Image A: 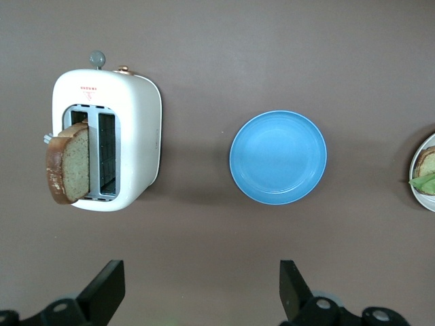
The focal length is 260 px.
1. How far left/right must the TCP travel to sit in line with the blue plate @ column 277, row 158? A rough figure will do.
Right: 5 inches.
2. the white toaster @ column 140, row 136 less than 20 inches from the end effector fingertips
Yes.
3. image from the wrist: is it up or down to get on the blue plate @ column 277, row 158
Up.
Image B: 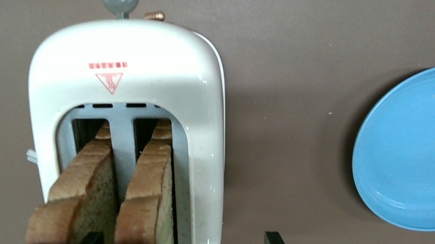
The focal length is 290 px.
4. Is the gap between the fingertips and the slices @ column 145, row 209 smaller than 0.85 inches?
No.
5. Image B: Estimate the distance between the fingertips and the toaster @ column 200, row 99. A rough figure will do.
3 inches.
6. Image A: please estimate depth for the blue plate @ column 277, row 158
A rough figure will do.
22 inches.
